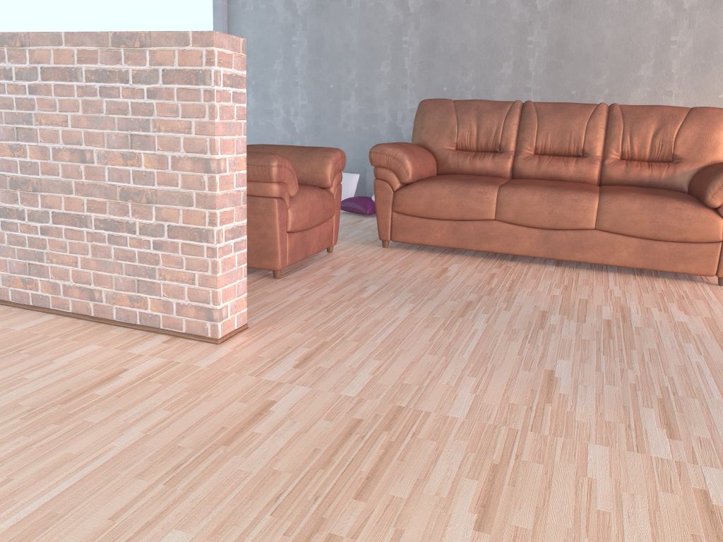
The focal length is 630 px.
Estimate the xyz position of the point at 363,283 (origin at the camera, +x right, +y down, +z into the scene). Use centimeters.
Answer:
(1, 6, 314)

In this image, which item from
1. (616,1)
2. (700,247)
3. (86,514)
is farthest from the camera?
(616,1)

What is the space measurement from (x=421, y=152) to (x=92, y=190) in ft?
7.91

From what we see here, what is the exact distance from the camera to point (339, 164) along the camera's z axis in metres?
3.67

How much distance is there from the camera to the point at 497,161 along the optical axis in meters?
4.22

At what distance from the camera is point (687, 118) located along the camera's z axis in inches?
155

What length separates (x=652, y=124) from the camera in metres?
3.97

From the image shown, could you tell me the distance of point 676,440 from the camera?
66.3 inches

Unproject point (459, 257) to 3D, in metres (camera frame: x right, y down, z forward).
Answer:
(0.60, -0.08, 3.81)

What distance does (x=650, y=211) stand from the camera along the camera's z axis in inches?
134

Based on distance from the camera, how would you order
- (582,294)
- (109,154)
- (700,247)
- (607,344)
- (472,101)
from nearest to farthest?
(109,154)
(607,344)
(582,294)
(700,247)
(472,101)

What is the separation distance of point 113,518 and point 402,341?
1.28 m

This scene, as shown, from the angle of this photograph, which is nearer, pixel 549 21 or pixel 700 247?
pixel 700 247

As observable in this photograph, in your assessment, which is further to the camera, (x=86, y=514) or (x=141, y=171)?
(x=141, y=171)

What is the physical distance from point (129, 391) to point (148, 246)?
0.61 metres

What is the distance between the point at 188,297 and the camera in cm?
224

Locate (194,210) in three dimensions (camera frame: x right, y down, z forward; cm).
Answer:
(-58, -21, 216)

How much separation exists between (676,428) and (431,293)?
4.60 ft

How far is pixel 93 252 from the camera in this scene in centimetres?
235

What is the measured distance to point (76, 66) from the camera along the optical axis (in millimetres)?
2200

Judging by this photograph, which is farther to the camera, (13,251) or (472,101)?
(472,101)

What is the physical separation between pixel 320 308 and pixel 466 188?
4.79 ft

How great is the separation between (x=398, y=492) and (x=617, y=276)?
8.37ft
